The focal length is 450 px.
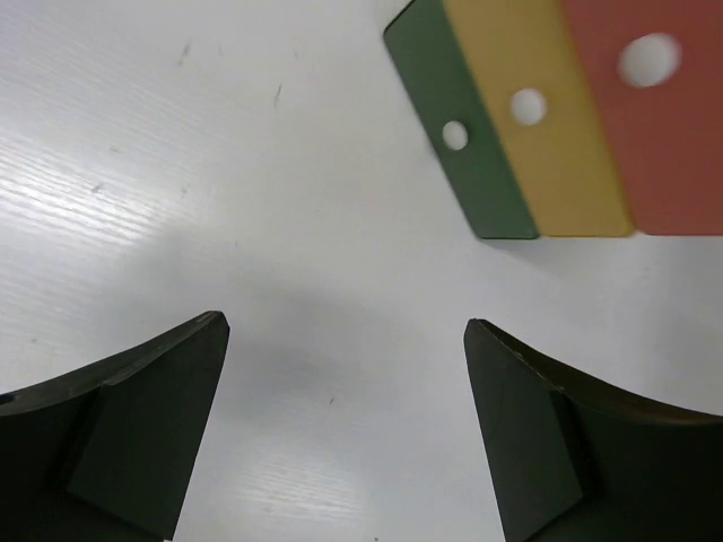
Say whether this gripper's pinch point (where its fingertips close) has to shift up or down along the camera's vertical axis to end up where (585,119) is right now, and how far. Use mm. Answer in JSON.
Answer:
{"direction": "up", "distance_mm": 97}

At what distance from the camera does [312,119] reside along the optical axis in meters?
0.321

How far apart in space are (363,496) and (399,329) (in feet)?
0.451

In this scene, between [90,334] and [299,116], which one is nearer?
[90,334]

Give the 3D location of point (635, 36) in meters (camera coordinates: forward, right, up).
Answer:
(0.185, 0.115, 0.101)

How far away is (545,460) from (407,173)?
0.295 metres

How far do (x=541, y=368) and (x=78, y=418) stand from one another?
9.0 cm

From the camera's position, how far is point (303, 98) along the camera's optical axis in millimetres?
318

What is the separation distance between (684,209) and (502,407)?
0.171 metres

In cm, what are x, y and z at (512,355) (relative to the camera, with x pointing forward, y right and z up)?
(10.6, 3.6, -1.9)

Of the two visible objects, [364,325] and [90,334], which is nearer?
[90,334]

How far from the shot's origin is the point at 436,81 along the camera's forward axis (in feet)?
1.013

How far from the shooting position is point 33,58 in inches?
9.89

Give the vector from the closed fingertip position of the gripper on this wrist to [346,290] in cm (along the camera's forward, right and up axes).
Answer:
(19.0, -0.6, 0.5)

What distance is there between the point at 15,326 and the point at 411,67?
0.308m

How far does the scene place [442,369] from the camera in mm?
380

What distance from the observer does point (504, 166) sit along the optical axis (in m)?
0.298

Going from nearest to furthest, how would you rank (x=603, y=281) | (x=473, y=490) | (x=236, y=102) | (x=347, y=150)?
(x=236, y=102)
(x=347, y=150)
(x=473, y=490)
(x=603, y=281)

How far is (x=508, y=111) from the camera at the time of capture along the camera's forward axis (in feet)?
0.861

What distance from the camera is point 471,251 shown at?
1.268 feet

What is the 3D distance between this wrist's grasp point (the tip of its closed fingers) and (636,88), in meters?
0.170

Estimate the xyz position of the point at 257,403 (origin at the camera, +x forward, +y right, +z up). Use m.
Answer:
(0.315, -0.074, -0.091)

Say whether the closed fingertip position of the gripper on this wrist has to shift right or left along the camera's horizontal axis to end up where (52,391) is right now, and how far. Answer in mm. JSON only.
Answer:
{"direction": "left", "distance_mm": 51}

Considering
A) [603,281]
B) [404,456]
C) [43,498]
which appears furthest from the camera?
[603,281]

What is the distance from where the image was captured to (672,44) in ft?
0.576

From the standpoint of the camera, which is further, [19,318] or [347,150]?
[347,150]

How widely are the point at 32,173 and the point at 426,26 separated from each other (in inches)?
10.04
